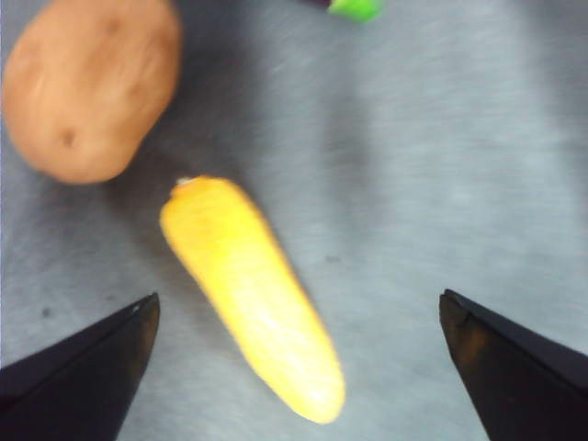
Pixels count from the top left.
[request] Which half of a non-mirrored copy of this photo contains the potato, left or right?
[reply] left
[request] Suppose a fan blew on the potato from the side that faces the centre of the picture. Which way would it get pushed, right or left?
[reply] left
